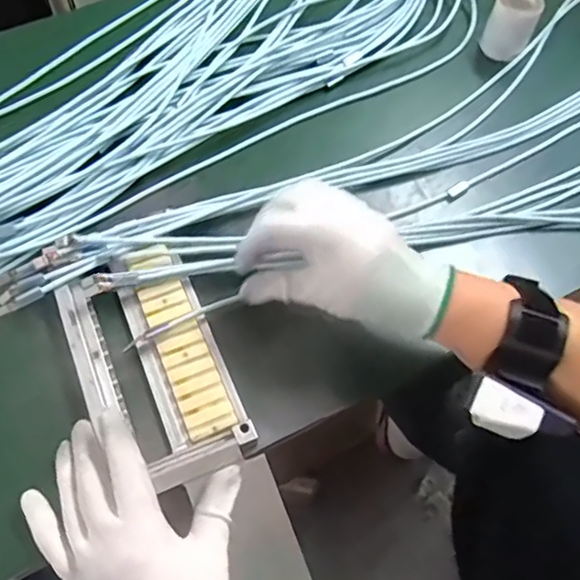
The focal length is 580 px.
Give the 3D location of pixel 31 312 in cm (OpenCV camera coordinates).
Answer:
(-19.5, 1.7, 42.5)

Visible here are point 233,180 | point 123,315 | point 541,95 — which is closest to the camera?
point 123,315

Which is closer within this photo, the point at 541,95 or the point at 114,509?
the point at 114,509

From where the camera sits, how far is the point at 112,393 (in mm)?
393

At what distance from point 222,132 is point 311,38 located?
5.70 inches

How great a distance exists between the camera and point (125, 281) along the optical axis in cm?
42.6

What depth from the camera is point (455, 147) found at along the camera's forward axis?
527mm

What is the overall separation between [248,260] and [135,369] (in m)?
0.116

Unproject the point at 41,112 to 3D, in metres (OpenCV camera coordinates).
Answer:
(-0.240, -0.172, 0.549)

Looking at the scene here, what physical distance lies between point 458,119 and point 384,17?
149 mm

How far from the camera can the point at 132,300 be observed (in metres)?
0.439

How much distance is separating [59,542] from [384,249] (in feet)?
0.884

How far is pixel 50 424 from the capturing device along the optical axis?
387 mm

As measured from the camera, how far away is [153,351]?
418 mm

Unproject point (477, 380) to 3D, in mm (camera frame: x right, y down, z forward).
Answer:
(112, 54, 353)

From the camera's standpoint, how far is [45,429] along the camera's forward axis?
0.385m

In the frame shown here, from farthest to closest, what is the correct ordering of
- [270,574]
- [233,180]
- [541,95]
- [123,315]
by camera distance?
[541,95] → [233,180] → [123,315] → [270,574]

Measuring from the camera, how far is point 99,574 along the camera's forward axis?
0.324m

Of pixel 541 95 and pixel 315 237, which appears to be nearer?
pixel 315 237

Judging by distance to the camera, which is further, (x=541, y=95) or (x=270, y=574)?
(x=541, y=95)

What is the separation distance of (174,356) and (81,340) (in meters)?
0.068

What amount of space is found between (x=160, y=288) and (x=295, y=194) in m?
0.126

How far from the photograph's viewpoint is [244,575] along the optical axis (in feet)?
1.213
